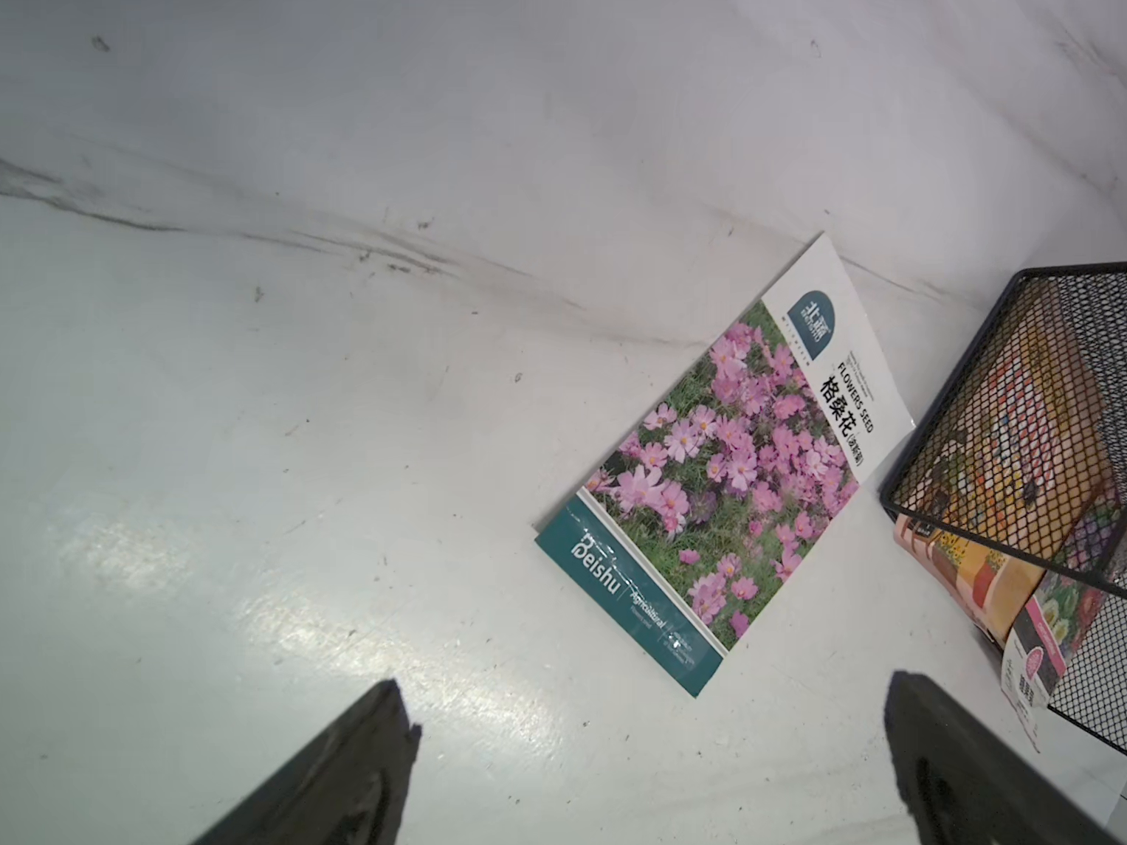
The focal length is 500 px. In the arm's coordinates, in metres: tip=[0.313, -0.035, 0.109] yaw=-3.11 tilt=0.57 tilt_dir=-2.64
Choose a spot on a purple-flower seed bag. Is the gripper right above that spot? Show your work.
Purple-flower seed bag: pixel (732, 471)
Going straight down, the gripper lands at: (491, 509)
Gap right in the picture ≈ 0.109 m
Gap up in the picture ≈ -0.004 m
Picture right, in the arm's axes = (cos(yaw), sin(yaw)) = (cos(-3.11), sin(-3.11)) = (-1.000, -0.032)
Picture up, in the arm's axes = (-sin(yaw), cos(yaw)) = (0.032, -1.000)
Move = gap right × picture right + gap up × picture up = 0.109 × (-1.000, -0.032) + (-0.004) × (0.032, -1.000) = (-0.109, 0.001) m
New position = tip + move = (0.313, -0.035) + (-0.109, 0.001) = (0.204, -0.034) m
Distance to move = √((-0.109)² + 0.001²) = 0.109 m
Lined up (within 0.02 m)? 0.109 ≥ 0.02, so no
